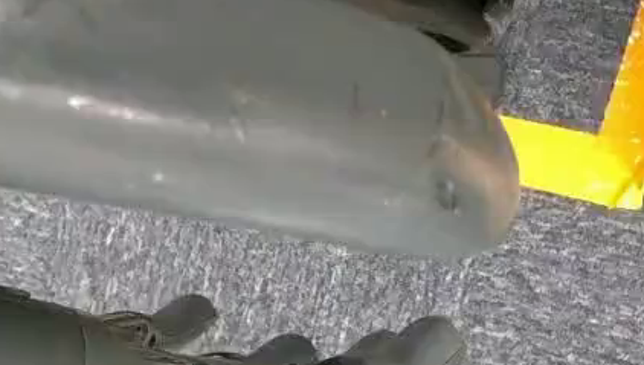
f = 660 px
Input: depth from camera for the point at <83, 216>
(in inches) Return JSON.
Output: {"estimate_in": 30.4}
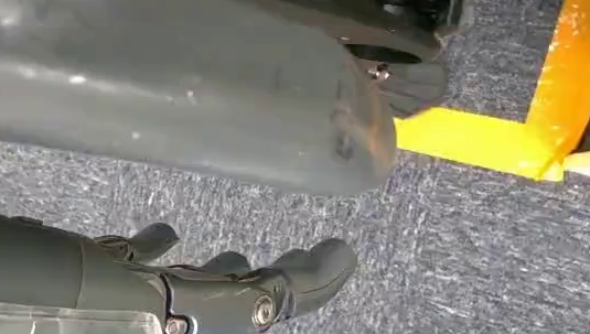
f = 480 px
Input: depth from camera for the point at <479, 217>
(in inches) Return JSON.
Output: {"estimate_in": 24.3}
